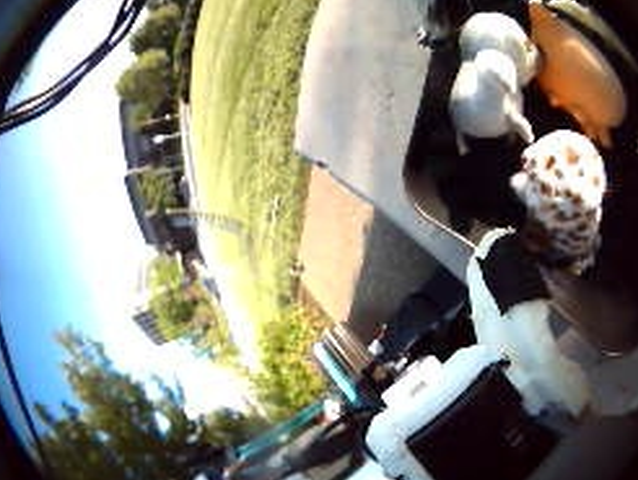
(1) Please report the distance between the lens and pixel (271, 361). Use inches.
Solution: 68.4 in
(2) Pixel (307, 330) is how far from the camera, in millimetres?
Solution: 1990 mm
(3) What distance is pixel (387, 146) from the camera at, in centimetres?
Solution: 32.4 cm
